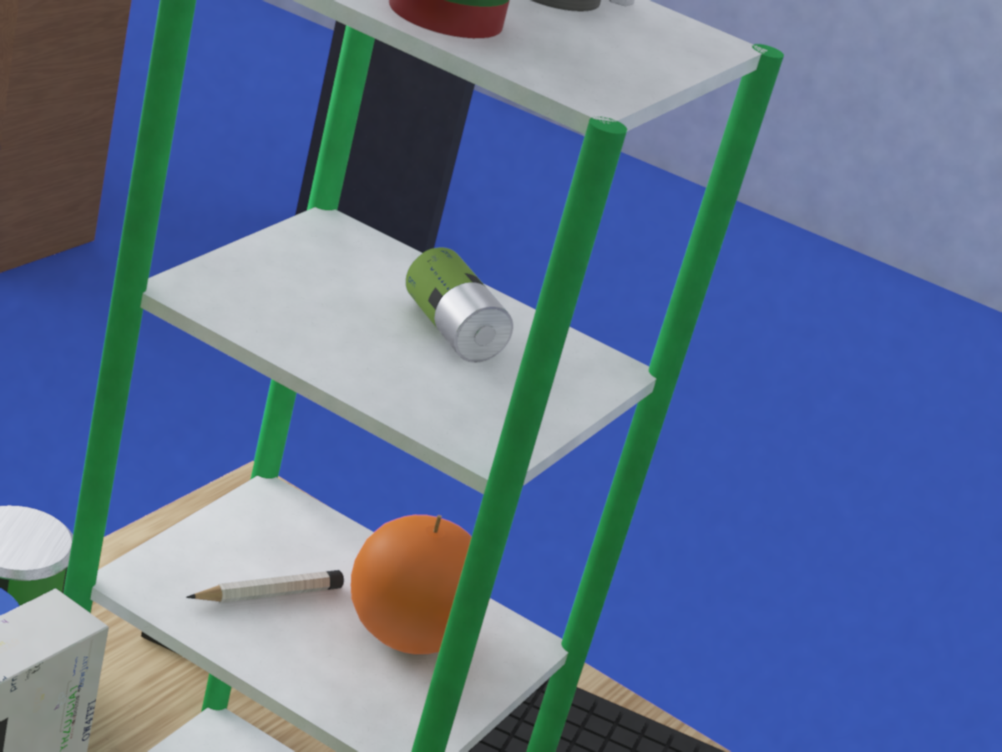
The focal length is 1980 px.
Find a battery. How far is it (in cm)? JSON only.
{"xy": [459, 305], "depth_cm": 98.8}
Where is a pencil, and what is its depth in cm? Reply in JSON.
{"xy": [271, 586], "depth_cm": 109.1}
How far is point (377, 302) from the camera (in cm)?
102.9
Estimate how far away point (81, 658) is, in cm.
103.2
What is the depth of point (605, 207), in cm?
410.1
